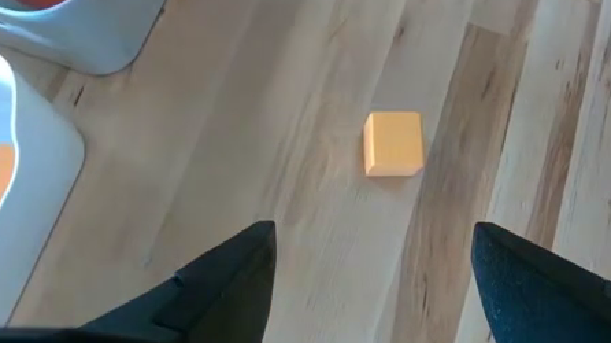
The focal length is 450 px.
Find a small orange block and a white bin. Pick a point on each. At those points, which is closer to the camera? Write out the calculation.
Small orange block: at (395, 133), depth ≈ 24.1 cm
White bin: at (86, 33), depth ≈ 21.6 cm
Depths: 21.6 < 24.1
Closer: white bin
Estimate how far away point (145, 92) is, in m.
0.263
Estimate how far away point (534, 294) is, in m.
0.079
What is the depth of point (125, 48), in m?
0.252
